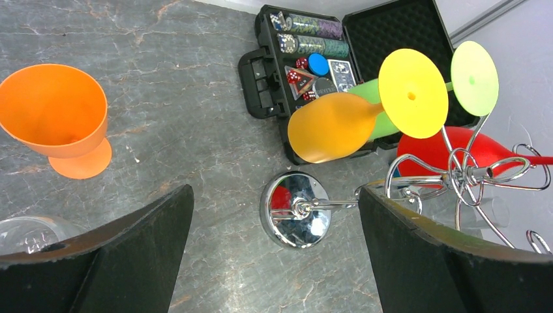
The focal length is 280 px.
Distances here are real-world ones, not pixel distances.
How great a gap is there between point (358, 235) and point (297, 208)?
169mm

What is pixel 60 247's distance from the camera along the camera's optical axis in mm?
74

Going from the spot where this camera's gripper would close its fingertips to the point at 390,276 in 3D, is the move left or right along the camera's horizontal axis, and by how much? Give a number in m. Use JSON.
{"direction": "right", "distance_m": 0.044}

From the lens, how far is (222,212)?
469mm

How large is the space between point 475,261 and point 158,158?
17.74 inches

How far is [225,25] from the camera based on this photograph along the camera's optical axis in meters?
0.572

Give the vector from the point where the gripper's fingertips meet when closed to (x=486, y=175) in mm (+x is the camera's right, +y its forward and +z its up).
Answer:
(188, 103, 3)

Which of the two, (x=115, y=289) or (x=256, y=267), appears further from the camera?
(x=256, y=267)

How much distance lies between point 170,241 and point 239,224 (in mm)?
370

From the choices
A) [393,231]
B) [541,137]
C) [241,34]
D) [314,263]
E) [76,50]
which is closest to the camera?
[393,231]

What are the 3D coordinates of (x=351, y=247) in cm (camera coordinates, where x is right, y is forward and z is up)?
(14.4, 57.2, -18.3)

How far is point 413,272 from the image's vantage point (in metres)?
0.089

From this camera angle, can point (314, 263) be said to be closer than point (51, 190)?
No

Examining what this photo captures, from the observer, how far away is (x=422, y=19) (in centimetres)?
64.4

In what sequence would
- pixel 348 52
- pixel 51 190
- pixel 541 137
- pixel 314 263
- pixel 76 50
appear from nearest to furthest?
pixel 51 190 → pixel 76 50 → pixel 314 263 → pixel 348 52 → pixel 541 137

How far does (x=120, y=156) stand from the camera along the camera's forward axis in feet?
1.373

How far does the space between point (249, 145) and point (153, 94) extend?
18.3 cm

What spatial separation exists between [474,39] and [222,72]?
77.7 centimetres

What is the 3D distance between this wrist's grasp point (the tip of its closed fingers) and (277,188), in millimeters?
360

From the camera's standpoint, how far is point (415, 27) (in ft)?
2.123

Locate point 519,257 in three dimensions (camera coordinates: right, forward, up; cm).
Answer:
(4.9, 5.8, -2.1)

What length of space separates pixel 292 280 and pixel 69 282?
1.570 ft

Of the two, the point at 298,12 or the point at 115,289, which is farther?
the point at 298,12

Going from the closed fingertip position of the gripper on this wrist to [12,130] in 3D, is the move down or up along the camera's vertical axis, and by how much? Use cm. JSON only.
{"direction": "up", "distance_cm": 4.3}

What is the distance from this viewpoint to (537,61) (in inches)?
28.14

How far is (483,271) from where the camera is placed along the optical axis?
59 mm

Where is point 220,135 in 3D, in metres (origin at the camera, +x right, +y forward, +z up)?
(-0.108, 0.503, 0.040)
